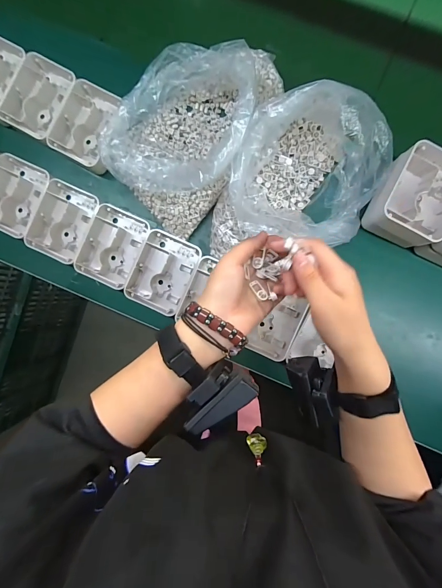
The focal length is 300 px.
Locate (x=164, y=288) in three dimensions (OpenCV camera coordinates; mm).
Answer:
(-102, -9, 532)

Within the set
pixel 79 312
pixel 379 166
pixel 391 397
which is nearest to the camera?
pixel 391 397

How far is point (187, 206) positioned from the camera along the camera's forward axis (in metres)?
0.492

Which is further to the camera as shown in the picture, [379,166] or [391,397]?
[379,166]

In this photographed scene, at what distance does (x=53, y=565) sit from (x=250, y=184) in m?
0.482

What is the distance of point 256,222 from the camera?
18.20 inches

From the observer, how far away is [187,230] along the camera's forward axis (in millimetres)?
512

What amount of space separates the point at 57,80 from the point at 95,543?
0.673 m

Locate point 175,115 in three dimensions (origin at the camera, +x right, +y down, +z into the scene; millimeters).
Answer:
(-78, -306, 505)

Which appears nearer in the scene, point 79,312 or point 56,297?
point 56,297

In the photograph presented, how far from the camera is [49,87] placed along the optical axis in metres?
0.516

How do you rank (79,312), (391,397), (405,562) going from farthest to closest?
(79,312), (391,397), (405,562)

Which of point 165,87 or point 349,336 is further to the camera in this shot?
point 165,87

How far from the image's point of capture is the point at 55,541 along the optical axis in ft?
0.579

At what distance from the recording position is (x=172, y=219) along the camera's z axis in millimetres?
503

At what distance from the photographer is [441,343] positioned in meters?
0.517

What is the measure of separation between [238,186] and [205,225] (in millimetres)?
103

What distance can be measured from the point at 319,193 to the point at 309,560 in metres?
0.465

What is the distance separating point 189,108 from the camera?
0.516 m

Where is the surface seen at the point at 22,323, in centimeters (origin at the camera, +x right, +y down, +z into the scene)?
(-62.5, 9.4, 93.1)

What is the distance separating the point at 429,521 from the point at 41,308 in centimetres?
110.2

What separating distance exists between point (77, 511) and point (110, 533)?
38 mm

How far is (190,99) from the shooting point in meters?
0.510
